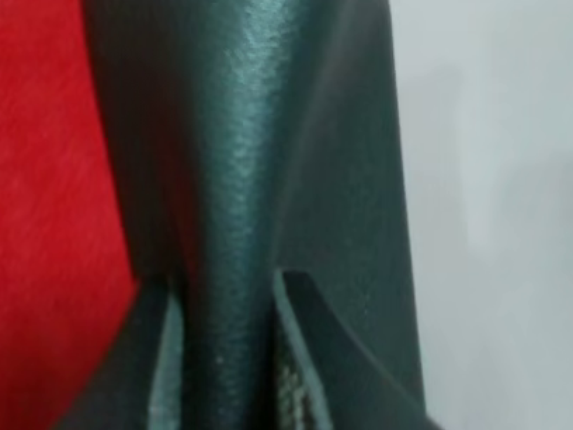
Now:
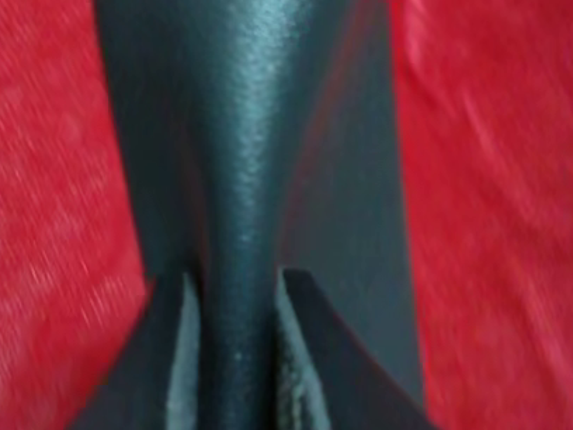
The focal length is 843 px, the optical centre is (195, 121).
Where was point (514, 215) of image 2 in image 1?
out of view
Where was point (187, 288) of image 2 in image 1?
on the gripper
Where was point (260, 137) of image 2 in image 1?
moved
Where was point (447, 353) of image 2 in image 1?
out of view
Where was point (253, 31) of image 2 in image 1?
moved
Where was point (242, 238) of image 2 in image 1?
moved
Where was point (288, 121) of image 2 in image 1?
moved
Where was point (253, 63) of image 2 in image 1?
moved
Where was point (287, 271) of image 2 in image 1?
on the gripper
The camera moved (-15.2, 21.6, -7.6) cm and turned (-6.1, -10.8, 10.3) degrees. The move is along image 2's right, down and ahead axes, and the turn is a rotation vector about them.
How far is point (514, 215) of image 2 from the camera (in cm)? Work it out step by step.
In image 1: out of view, so can't triangulate
Depth ≈ 36.5 cm
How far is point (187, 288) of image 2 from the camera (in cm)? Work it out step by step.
In image 1: it moves with the camera, so can't triangulate
Depth ≈ 11.0 cm
